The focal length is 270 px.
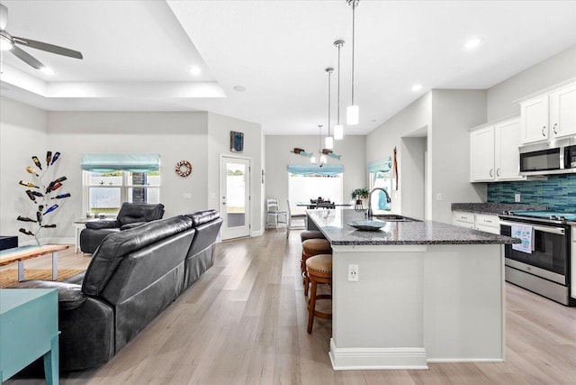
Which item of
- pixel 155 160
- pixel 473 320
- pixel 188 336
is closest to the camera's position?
pixel 473 320

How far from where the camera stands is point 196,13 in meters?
2.57

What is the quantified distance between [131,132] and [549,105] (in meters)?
6.86

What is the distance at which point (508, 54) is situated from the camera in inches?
131

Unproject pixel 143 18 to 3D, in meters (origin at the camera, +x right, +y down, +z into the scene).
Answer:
(-1.62, -1.95, 3.07)

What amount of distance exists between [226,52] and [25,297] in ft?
9.98

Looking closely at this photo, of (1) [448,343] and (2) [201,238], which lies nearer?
(1) [448,343]

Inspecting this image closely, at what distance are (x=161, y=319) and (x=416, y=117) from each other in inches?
196

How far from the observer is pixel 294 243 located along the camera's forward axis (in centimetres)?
582

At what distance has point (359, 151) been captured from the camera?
8266mm

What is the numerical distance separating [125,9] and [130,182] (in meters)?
3.83

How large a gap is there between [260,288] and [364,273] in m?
1.76

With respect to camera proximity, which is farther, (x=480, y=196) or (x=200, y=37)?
(x=480, y=196)

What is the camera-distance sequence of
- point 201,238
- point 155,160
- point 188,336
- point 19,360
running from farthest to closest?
1. point 155,160
2. point 201,238
3. point 188,336
4. point 19,360

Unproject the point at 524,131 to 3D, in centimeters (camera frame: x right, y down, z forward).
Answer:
(290, -75, 335)

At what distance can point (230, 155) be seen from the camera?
20.5 ft

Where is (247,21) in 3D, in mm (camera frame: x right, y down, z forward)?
(-397, -1695, 2705)

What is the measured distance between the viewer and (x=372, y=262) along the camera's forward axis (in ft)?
5.99

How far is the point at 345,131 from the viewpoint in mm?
7695

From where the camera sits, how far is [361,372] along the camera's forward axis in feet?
5.80

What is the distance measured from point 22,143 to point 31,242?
1.93 meters

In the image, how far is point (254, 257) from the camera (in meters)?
4.67

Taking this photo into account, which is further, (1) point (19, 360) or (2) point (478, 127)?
(2) point (478, 127)
